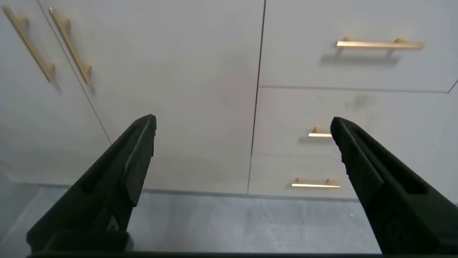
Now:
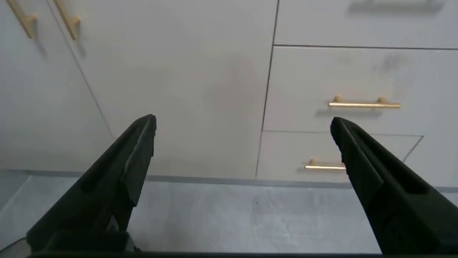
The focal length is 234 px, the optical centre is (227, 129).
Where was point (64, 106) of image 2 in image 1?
[75, 132]
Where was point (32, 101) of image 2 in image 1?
[47, 128]
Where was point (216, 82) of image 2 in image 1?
[209, 114]
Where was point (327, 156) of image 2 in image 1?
[311, 174]
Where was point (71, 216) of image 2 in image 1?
on the gripper
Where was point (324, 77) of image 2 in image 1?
[304, 111]
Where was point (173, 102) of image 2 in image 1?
[172, 130]
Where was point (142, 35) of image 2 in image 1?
[144, 78]
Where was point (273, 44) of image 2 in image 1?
[258, 86]
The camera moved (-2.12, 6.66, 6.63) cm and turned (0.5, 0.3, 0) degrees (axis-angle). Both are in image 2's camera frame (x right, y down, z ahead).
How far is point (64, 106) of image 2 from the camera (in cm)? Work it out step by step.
In image 1: (75, 132)
Lens distortion: small
Corrected for the turn = (75, 132) rotated by (-0.5, -0.3, 0) degrees = (73, 134)
Disparity in y = 134 - 106 = 28 px
Pixels from centre = 134 - 129 = 5 px
Depth = (focal length * move down - pixels from centre * move ahead) / disparity = (234 * 6.66 - 5 * 6.63) / 28 = (1558.44 - 33.15) / 28 = 1525.29 / 28 = 54.5 cm
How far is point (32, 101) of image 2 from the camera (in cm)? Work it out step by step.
In image 1: (47, 128)
Lens distortion: small
Corrected for the turn = (47, 128) rotated by (-0.5, -0.3, 0) degrees = (45, 130)
Disparity in y = 130 - 101 = 29 px
Pixels from centre = 130 - 129 = 1 px
Depth = (focal length * move down - pixels from centre * move ahead) / disparity = (234 * 6.66 - 1 * 6.63) / 29 = (1558.44 - 6.63) / 29 = 1551.81 / 29 = 53.5 cm
